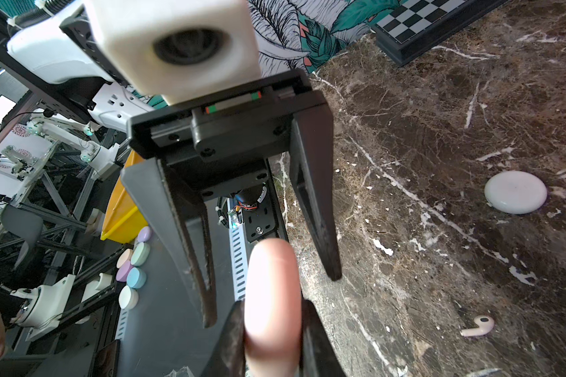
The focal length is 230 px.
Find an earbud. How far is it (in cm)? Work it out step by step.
Position in the image: (483, 320)
Edge pixels: (469, 336), (490, 317)
Size in the image = √((490 - 469)² + (336 - 317)²) = 28 px
True size ≈ 2.8 cm
Depth = focal length · true size / size in the image = 230 · 2.8 / 28 = 23.0 cm
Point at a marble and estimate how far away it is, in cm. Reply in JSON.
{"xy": [487, 107], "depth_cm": 33.5}
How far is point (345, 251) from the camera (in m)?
0.351
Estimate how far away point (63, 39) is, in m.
0.198
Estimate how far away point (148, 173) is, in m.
0.110
